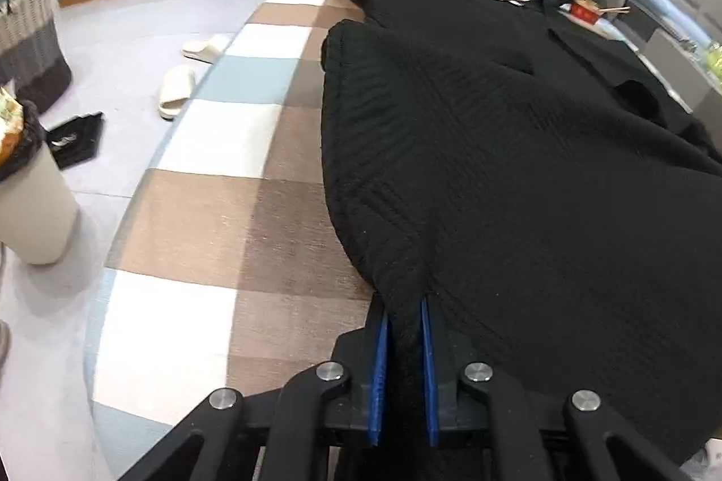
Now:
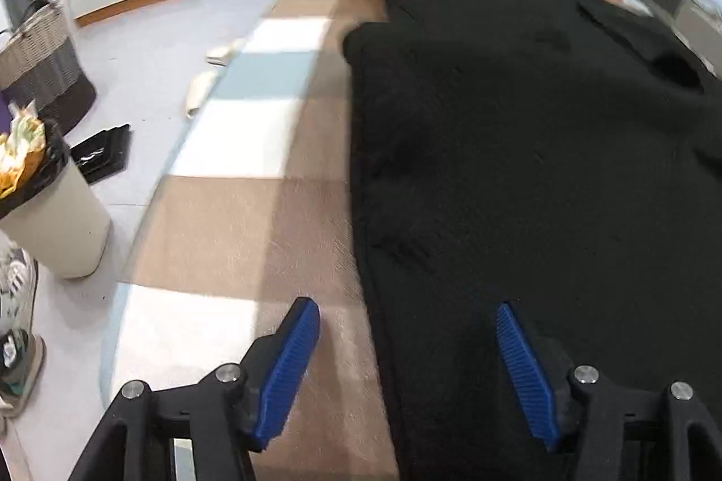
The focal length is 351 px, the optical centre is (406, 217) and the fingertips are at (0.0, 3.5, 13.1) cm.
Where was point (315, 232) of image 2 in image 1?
[292, 229]
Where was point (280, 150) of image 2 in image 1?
[260, 152]
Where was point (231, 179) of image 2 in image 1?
[214, 176]
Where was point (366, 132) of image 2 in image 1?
[341, 134]
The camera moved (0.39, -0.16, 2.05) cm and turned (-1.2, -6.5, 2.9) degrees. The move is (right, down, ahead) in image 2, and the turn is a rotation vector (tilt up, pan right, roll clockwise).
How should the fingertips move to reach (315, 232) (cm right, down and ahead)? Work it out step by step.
Same point in image 1: (292, 229)
Lens distortion: too large to triangulate
Depth by eye ≈ 17.4 cm
Right of the camera = (x − centre x) × depth / focal length = (315 − 406) × 17.4 / 351 = -4.5 cm
Down from the camera = (y − centre y) × depth / focal length = (232 − 217) × 17.4 / 351 = 0.7 cm
Offset = (right, down, depth) − fingertips = (-4.5, 0.7, 17.4) − (0.0, 3.5, 13.1) = (-4.5, -2.8, 4.3) cm
Is that point where the fingertips would close? no
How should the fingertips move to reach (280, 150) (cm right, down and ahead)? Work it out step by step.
Same point in image 1: (260, 152)
Lens distortion: too large to triangulate
Depth by eye ≈ 20.5 cm
Right of the camera ≈ -7.8 cm
Down from the camera ≈ -4.2 cm
Offset = (right, down, depth) − fingertips = (-7.8, -4.2, 20.5) − (0.0, 3.5, 13.1) = (-7.8, -7.7, 7.4) cm
Is that point where the fingertips would close? no
